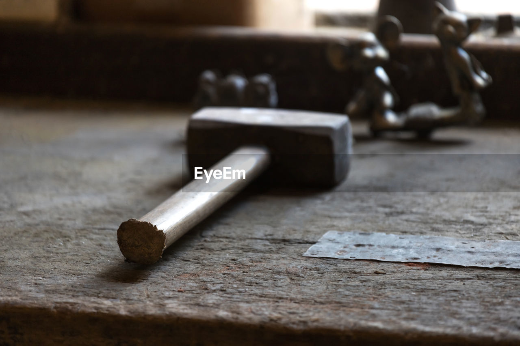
Operator: Check whether the small metal figure @ (x=387, y=97) measures more than 320 millimeters from side to side. Reply YES or NO.
Robot: NO.
Operator: What is the length of the hammer head @ (x=282, y=137) at its widest or tallest, whichever is longer?
Robot: Roughly 122 millimeters.
